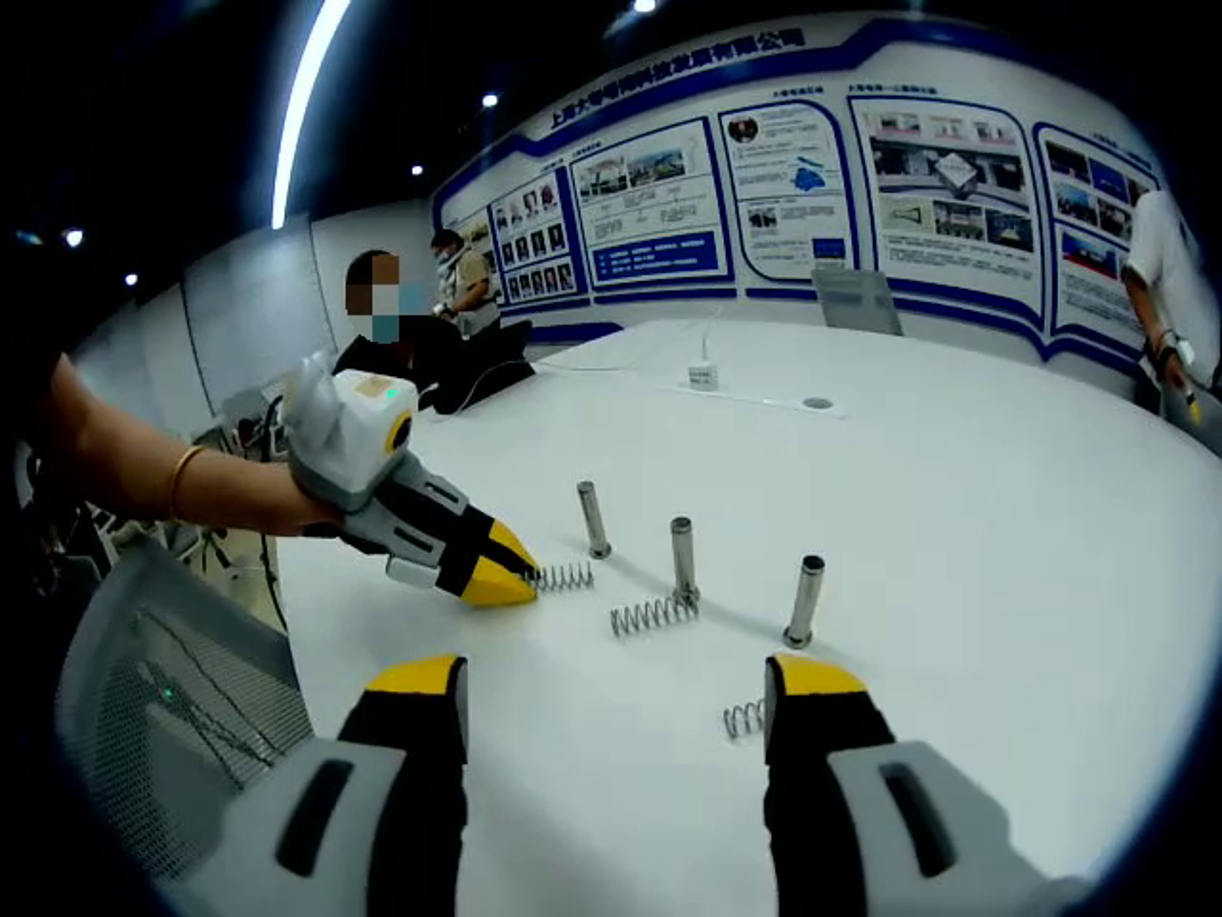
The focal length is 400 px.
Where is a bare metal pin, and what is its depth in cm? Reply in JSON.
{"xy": [600, 549], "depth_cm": 28.6}
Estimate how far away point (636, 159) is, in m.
2.038
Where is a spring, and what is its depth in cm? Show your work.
Location: (655, 612)
Edge pixels: (611, 624), (694, 603)
Size in pixels = sqrt((694 - 611)^2 + (624 - 603)^2) = 86 px
True size: about 5.2 cm
Depth = focal length * true size / size in pixels = 400 * 5.2 / 86 = 24.2 cm
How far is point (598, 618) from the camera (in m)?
0.237
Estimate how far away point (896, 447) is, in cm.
34.8
